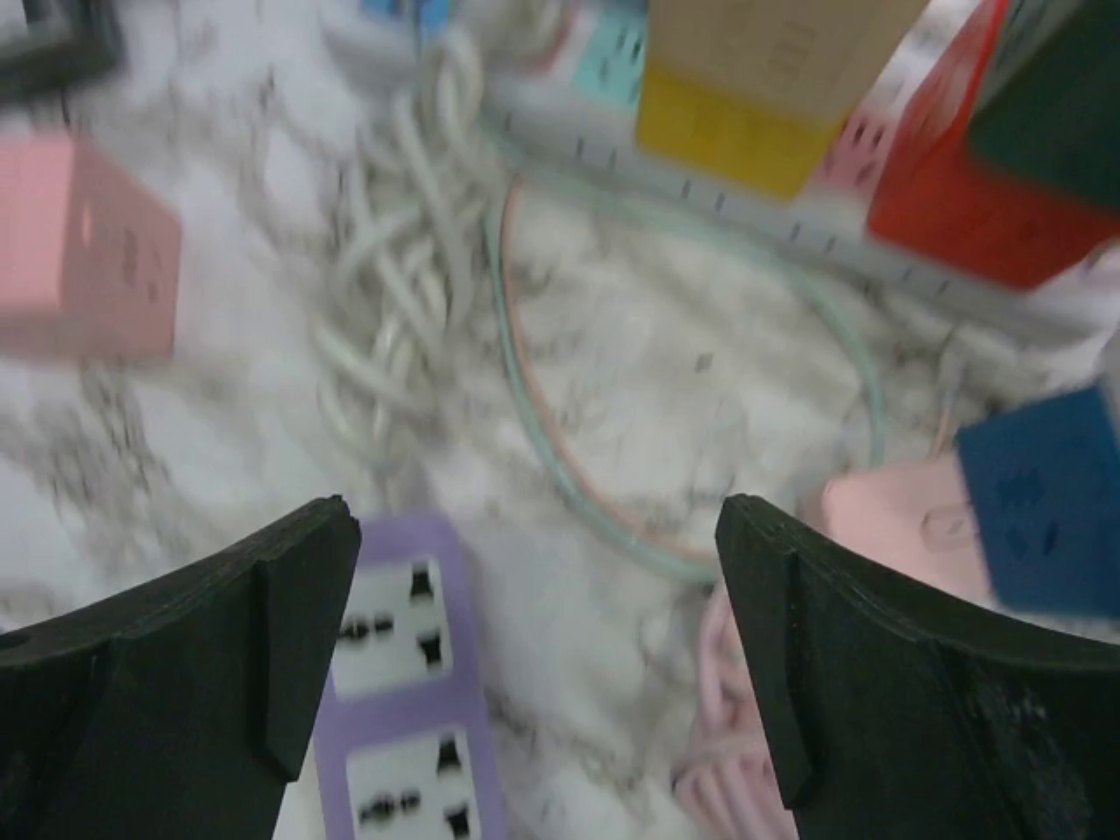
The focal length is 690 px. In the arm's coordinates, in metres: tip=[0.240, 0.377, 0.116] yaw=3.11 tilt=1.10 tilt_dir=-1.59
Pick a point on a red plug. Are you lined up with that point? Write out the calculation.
Red plug: at (945, 158)
Going straight down, the gripper lands at: (555, 543)
Offset right in the picture: about 0.111 m
Offset up in the picture: about 0.098 m
Picture right, in the arm's axes = (cos(yaw), sin(yaw)) = (cos(3.11), sin(3.11)) = (-1.000, 0.032)
Picture up, in the arm's axes = (-sin(yaw), cos(yaw)) = (-0.032, -1.000)
Move = offset right * picture right + offset up * picture up = 0.111 * (-1.000, 0.032) + 0.098 * (-0.032, -1.000) = (-0.114, -0.094) m
New position = tip + move = (0.240, 0.377) + (-0.114, -0.094) = (0.126, 0.283) m
Length of the move = sqrt((-0.114)^2 + (-0.094)^2) = 0.148 m
Lined up (within 0.02 m)? 0.148 >= 0.02, so no
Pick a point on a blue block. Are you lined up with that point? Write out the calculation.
Blue block: at (1042, 499)
Going straight down, the gripper lands at: (555, 543)
Offset right in the picture: about 0.132 m
Offset up in the picture: about 0.006 m
Picture right, in the arm's axes = (cos(yaw), sin(yaw)) = (cos(3.11), sin(3.11)) = (-1.000, 0.032)
Picture up, in the arm's axes = (-sin(yaw), cos(yaw)) = (-0.032, -1.000)
Move = offset right * picture right + offset up * picture up = 0.132 * (-1.000, 0.032) + 0.006 * (-0.032, -1.000) = (-0.132, -0.002) m
New position = tip + move = (0.240, 0.377) + (-0.132, -0.002) = (0.108, 0.375) m
Length of the move = sqrt((-0.132)^2 + (-0.002)^2) = 0.132 m
Lined up (within 0.02 m)? 0.132 >= 0.02, so no
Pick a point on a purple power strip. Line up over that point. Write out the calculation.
Purple power strip: at (412, 700)
Going straight down, the gripper lands at: (555, 543)
Offset right in the picture: about -0.039 m
Offset up in the picture: about -0.045 m
Picture right, in the arm's axes = (cos(yaw), sin(yaw)) = (cos(3.11), sin(3.11)) = (-1.000, 0.032)
Picture up, in the arm's axes = (-sin(yaw), cos(yaw)) = (-0.032, -1.000)
Move = offset right * picture right + offset up * picture up = -0.039 * (-1.000, 0.032) + (-0.045) * (-0.032, -1.000) = (0.040, 0.044) m
New position = tip + move = (0.240, 0.377) + (0.040, 0.044) = (0.280, 0.421) m
Length of the move = sqrt(0.040^2 + 0.044^2) = 0.059 m
Already lined up (within 0.02 m)? 0.059 >= 0.02, so no
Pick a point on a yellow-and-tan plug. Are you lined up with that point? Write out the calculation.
Yellow-and-tan plug: at (770, 79)
Going straight down, the gripper lands at: (555, 543)
Offset right in the picture: about 0.059 m
Offset up in the picture: about 0.107 m
Picture right, in the arm's axes = (cos(yaw), sin(yaw)) = (cos(3.11), sin(3.11)) = (-1.000, 0.032)
Picture up, in the arm's axes = (-sin(yaw), cos(yaw)) = (-0.032, -1.000)
Move = offset right * picture right + offset up * picture up = 0.059 * (-1.000, 0.032) + 0.107 * (-0.032, -1.000) = (-0.062, -0.105) m
New position = tip + move = (0.240, 0.377) + (-0.062, -0.105) = (0.178, 0.272) m
Length of the move = sqrt((-0.062)^2 + (-0.105)^2) = 0.122 m
Lined up (within 0.02 m)? 0.122 >= 0.02, so no
